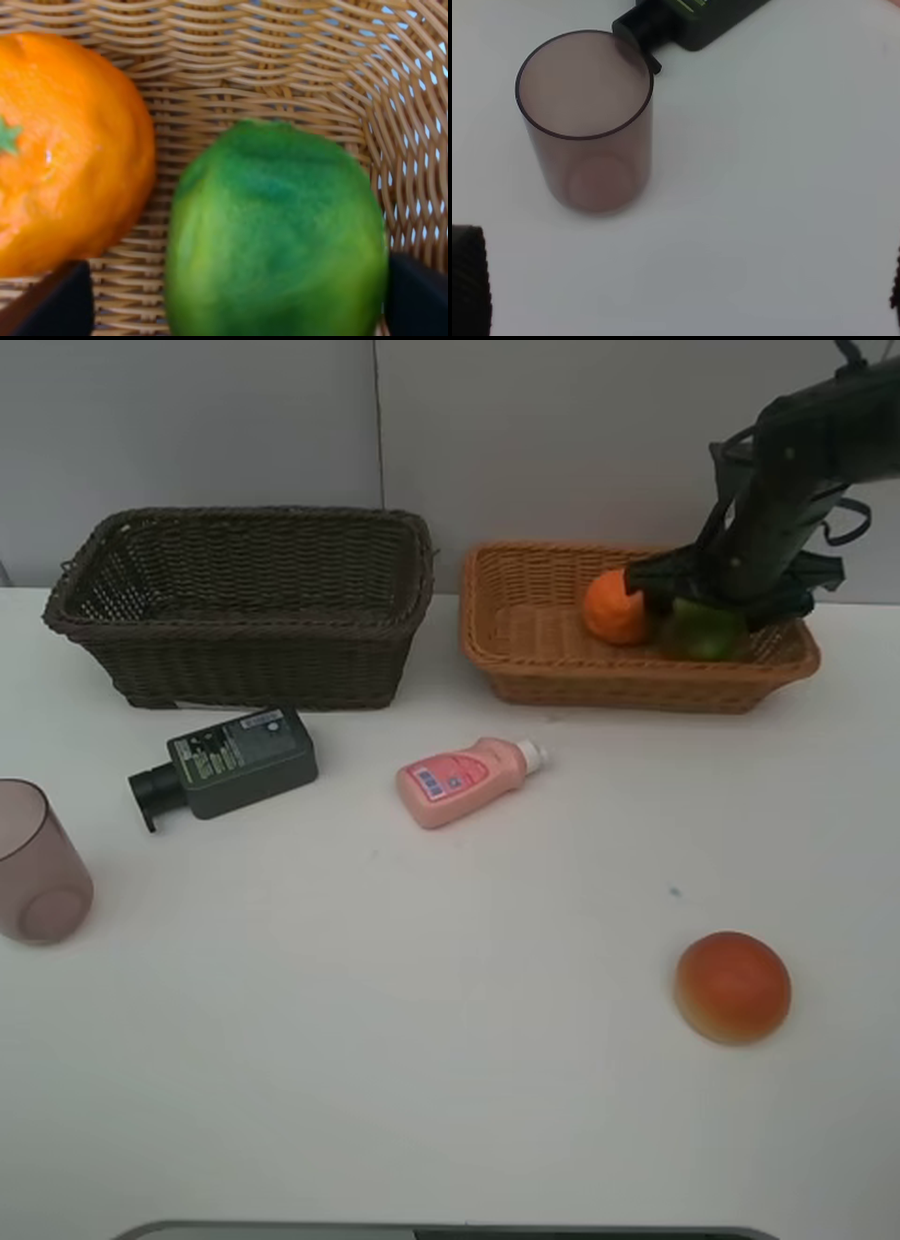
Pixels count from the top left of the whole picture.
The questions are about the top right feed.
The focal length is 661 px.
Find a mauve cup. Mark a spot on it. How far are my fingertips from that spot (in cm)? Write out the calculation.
Where the fingertips would meet: at (691, 244), depth ≈ 12.4 cm
Mauve cup: at (585, 116), depth ≈ 38.8 cm
Forward = object depth - fingertip depth = 38.8 - 12.4 = 26.4 cm
Right of the fingertips ≈ -5.5 cm
Down from the fingertips ≈ -1.0 cm
Distance = sqrt(forward^2 + right^2 + down^2) = sqrt(26.4^2 + (-5.5)^2 + (-1.0)^2) = 27.0 cm
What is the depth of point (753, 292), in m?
0.365
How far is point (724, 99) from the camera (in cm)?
44.7
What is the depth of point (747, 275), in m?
0.371
